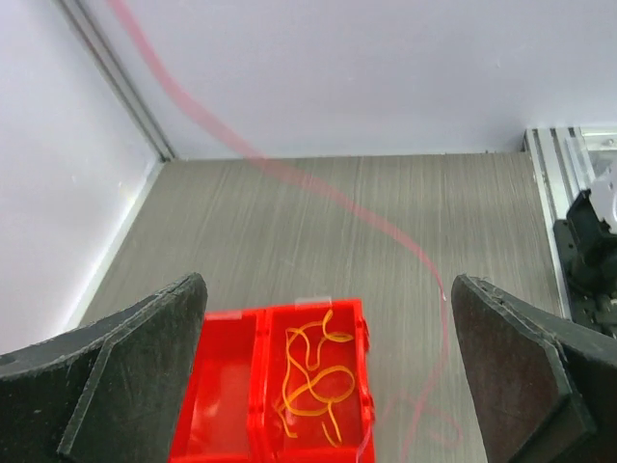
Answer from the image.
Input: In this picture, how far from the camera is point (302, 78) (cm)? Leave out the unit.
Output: 72.1
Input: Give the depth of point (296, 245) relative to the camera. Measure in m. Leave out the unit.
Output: 0.675
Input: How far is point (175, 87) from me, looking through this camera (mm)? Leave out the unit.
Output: 789
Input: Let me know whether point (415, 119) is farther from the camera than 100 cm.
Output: No.
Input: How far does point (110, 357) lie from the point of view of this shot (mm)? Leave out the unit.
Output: 86
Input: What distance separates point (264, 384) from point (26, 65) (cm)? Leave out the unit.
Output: 56.9
